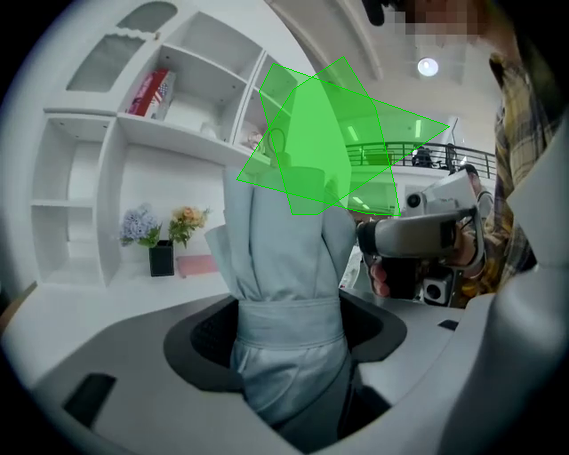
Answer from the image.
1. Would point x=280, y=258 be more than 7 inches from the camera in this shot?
No.
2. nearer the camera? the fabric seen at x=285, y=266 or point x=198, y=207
fabric seen at x=285, y=266
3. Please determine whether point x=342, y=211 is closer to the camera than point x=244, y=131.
Yes.
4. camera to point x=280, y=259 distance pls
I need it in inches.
3.3
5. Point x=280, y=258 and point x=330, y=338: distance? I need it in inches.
2.6
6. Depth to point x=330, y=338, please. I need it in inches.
2.9
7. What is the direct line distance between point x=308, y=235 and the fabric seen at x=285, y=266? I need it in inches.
1.0
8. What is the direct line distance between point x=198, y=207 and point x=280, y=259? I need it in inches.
26.5
